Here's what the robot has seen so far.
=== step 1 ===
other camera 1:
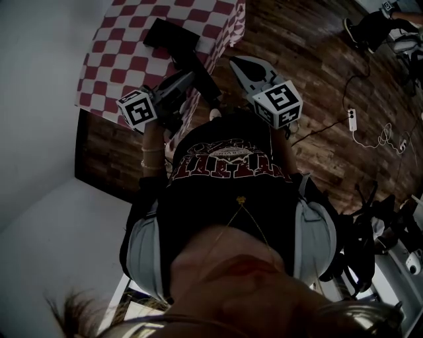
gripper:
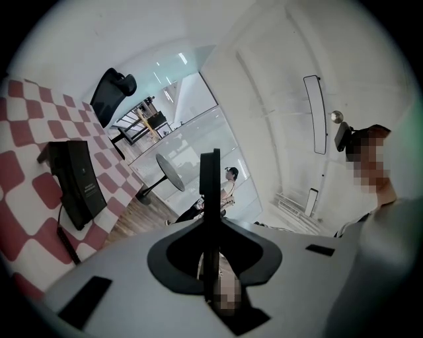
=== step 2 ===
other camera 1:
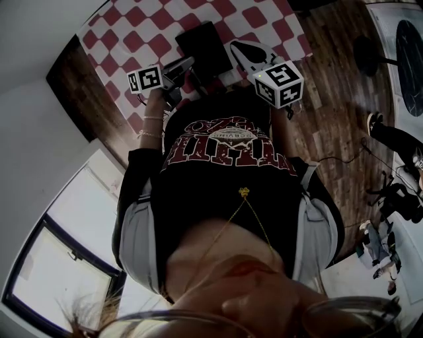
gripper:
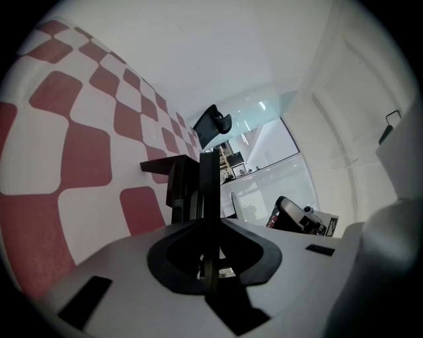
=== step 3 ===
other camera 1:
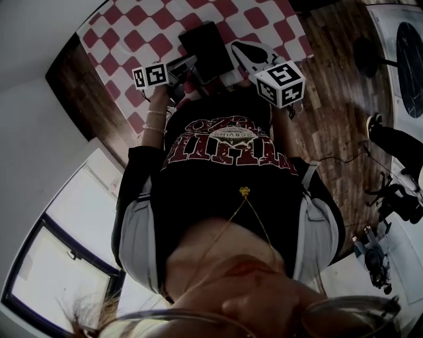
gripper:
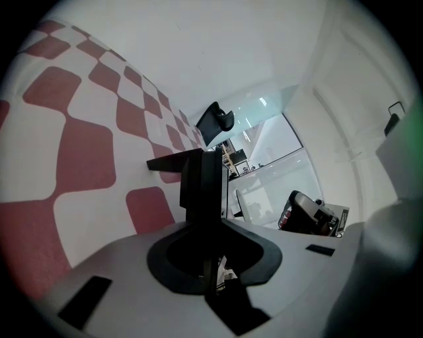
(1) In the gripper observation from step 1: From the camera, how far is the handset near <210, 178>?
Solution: 0.3 feet.
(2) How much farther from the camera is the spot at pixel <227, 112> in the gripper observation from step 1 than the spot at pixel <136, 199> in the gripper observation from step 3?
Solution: 6.3 feet.
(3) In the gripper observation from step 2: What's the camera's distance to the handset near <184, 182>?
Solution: 0.4 feet.
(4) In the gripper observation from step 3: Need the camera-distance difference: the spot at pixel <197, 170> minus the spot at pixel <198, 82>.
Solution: -2.1 feet.
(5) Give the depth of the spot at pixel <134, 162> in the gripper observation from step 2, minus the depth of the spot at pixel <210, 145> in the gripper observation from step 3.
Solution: -6.5 feet.
